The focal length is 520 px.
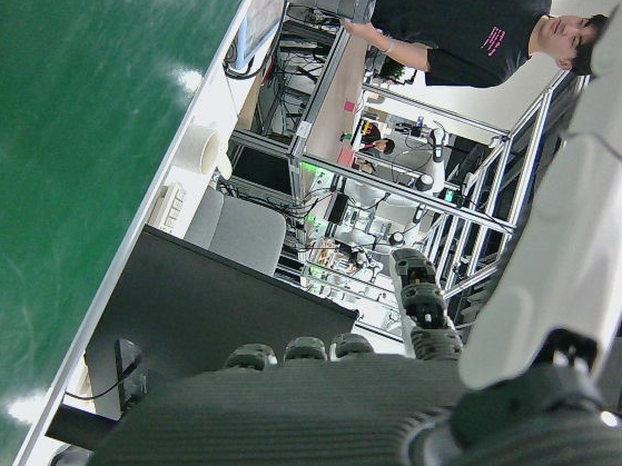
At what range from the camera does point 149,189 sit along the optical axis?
0.259 meters

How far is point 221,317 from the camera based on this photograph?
54.4 centimetres

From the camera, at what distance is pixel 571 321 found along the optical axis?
0.072 m

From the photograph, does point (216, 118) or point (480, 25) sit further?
point (480, 25)

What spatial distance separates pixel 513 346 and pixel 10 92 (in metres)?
0.148

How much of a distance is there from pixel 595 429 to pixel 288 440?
0.138 ft

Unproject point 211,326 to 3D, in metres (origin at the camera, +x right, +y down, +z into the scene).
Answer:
(-0.106, 0.100, 0.557)

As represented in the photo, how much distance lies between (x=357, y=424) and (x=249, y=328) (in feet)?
1.539

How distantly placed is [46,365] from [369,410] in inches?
7.29

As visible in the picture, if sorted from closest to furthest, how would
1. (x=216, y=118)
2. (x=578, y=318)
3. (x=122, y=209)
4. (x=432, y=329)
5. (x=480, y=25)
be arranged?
1. (x=578, y=318)
2. (x=432, y=329)
3. (x=122, y=209)
4. (x=216, y=118)
5. (x=480, y=25)

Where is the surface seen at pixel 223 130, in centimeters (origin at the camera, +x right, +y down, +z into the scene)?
(-20.5, -23.9, 120.8)

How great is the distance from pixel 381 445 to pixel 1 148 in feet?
0.455

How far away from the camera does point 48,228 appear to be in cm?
18.9

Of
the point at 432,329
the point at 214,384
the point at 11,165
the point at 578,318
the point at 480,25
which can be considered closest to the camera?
the point at 578,318

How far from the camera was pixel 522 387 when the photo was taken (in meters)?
0.070

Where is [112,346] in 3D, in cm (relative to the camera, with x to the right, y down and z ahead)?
(-24.8, 14.2, 65.2)

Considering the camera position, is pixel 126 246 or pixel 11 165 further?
pixel 126 246

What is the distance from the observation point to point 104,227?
228mm

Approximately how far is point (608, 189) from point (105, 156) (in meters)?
0.186

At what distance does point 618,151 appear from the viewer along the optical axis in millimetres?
75

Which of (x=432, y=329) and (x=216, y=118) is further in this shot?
(x=216, y=118)

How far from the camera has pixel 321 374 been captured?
0.322 ft

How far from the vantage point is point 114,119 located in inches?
8.11
